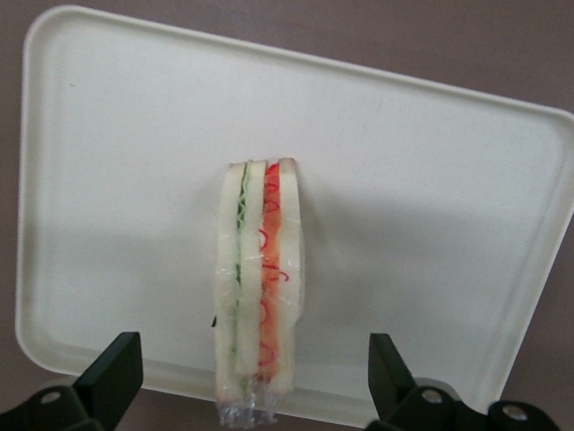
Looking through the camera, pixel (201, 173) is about 27.2 centimetres away.
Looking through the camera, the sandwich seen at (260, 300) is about 20.7 centimetres away.
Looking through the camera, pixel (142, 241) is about 28.5 centimetres away.
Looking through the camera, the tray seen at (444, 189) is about 27.2 centimetres away.
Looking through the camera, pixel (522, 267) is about 28.5 centimetres away.
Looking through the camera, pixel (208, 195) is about 27.6 centimetres away.
